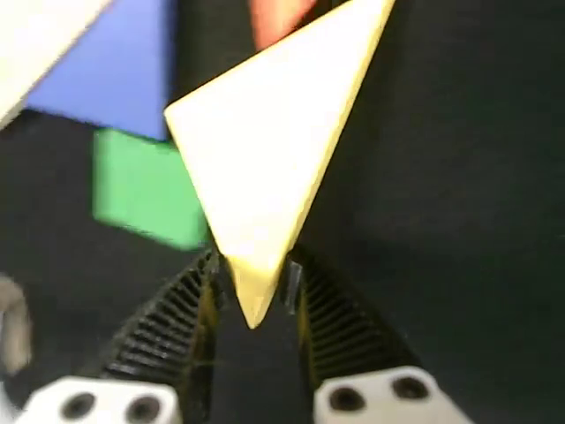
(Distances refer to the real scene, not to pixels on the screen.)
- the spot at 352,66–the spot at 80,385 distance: 9.2 centimetres.
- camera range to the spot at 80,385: 7.5 centimetres.
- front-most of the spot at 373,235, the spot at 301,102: The spot at 301,102.
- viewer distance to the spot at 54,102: 13.4 centimetres.
